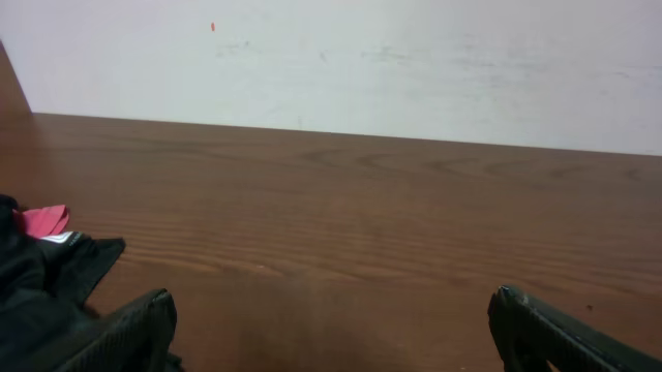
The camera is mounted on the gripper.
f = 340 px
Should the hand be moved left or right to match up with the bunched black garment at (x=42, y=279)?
Left.
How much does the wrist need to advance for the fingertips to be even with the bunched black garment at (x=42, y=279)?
About 14.2 cm.
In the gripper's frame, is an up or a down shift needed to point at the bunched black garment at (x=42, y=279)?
Down.
